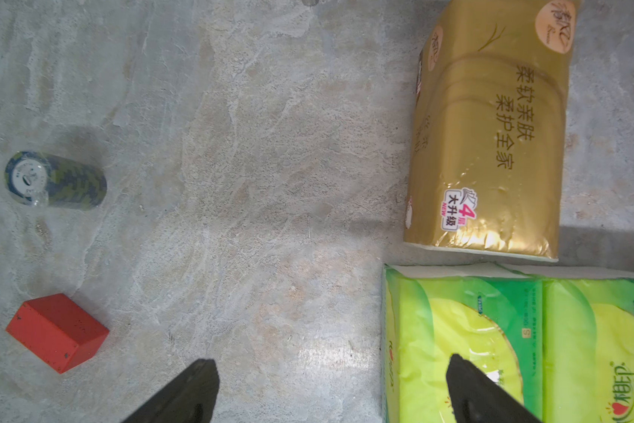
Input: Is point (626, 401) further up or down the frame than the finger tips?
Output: Point (626, 401) is further down in the frame.
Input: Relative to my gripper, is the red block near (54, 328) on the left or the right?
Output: Confirmed: left.
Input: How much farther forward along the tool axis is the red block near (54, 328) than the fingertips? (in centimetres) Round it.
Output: 8 centimetres from the fingertips.
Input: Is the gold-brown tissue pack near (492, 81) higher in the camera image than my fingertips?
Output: Yes.
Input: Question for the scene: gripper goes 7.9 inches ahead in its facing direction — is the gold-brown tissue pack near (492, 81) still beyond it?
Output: No.
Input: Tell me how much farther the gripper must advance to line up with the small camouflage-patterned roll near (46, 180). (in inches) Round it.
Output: 5 inches forward.
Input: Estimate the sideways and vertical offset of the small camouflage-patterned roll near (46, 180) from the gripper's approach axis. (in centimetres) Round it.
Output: The gripper should go 21 centimetres to the left and 3 centimetres up.
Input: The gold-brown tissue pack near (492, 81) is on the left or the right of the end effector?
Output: That's right.
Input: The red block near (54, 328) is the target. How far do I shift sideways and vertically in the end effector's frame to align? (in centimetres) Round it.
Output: To line the gripper up with the red block near (54, 328) in its own frame, it should move 23 centimetres to the left and 7 centimetres down.
